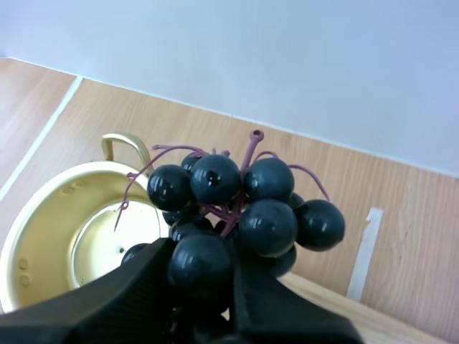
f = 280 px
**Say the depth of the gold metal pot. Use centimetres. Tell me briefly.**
30.6 cm.

